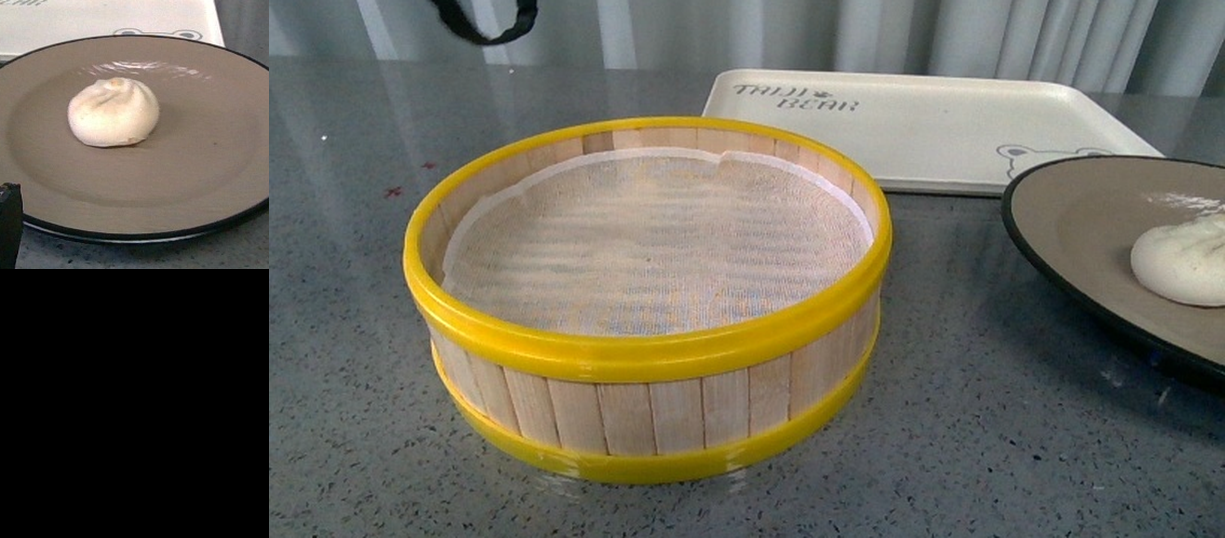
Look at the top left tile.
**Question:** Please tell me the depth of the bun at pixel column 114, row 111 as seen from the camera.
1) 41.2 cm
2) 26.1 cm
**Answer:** 2)

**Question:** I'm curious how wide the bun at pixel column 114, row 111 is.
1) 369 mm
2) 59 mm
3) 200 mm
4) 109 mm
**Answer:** 2)

